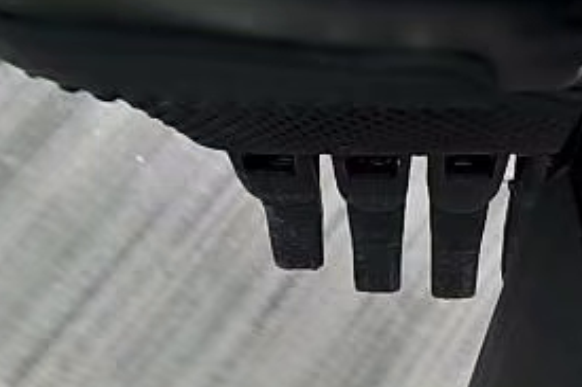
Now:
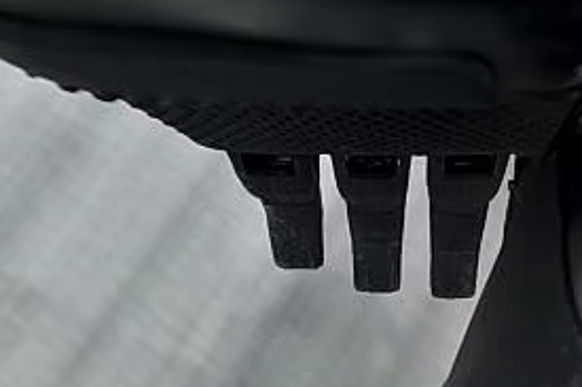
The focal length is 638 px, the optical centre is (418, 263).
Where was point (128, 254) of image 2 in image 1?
out of view
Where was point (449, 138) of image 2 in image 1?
on the gripper
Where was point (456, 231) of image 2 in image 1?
on the gripper
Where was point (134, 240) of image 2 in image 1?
out of view
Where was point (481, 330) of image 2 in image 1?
on the gripper
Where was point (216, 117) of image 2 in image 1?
on the gripper
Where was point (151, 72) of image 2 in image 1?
on the gripper
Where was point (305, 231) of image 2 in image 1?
on the gripper
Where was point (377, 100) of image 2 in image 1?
on the gripper
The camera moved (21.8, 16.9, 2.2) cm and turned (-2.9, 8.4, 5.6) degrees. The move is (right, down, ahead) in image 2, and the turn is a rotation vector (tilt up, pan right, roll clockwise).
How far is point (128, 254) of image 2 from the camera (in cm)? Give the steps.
In image 1: out of view, so can't triangulate
Depth by eye ≈ 55.0 cm
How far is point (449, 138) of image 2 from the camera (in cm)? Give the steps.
In image 1: it moves with the camera, so can't triangulate
Depth by eye ≈ 8.3 cm
